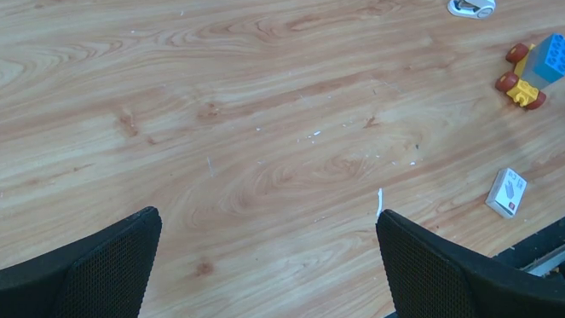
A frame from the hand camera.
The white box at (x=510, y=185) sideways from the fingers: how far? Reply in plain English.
The lateral offset of the white box from the gripper fingertips is 0.296 meters right.

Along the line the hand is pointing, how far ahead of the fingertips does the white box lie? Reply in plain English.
Looking down the gripper's axis, the fingertips are behind the white box by 0.198 meters.

